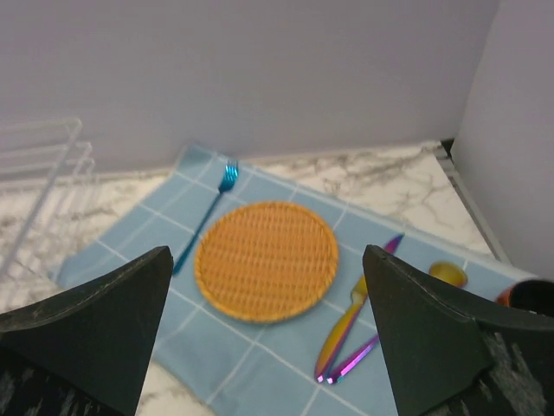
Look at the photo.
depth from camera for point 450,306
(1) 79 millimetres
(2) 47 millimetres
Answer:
(1) 79 millimetres
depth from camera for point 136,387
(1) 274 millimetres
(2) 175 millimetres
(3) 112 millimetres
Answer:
(3) 112 millimetres
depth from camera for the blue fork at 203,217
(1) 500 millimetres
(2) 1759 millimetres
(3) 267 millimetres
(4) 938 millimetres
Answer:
(1) 500 millimetres
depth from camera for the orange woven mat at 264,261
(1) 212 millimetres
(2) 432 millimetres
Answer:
(2) 432 millimetres
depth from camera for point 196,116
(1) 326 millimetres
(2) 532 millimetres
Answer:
(2) 532 millimetres
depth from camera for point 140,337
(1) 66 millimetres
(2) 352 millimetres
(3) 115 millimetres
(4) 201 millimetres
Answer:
(3) 115 millimetres
